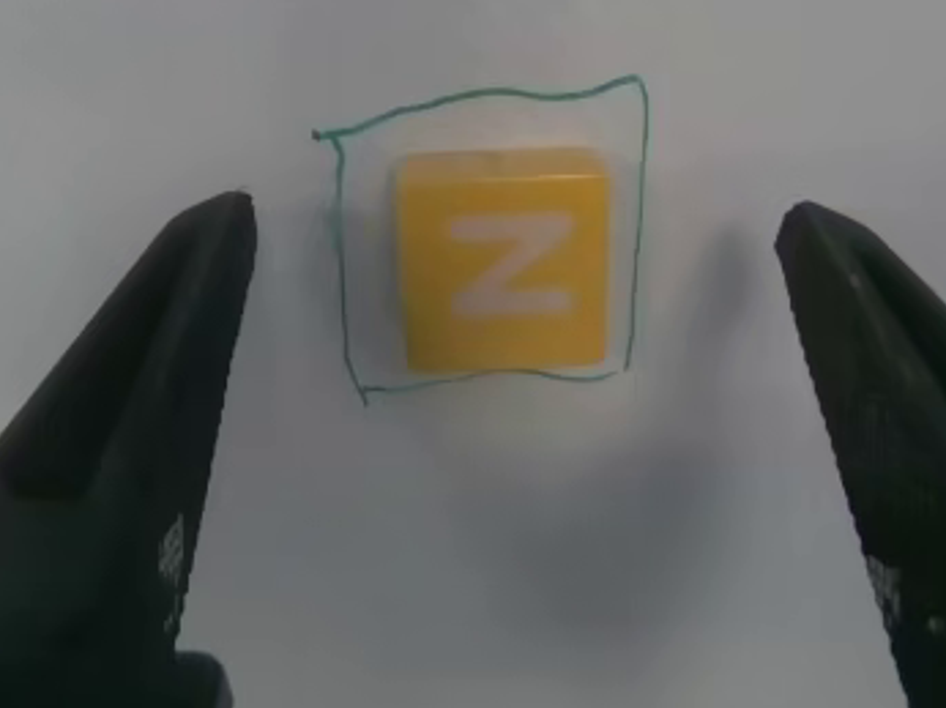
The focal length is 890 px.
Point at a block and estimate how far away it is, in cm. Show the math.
Position in the image: (501, 209)
Opposite edges: (500, 152), (508, 368)
Span in the image = sqrt((508 - 500)^2 + (368 - 152)^2) = 216 px
Real span: about 3.2 cm
Depth = focal length * real span / span in the image = 890 * 3.2 / 216 = 13.2 cm
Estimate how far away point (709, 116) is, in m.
0.136
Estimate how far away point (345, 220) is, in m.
0.139
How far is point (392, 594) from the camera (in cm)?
16.6
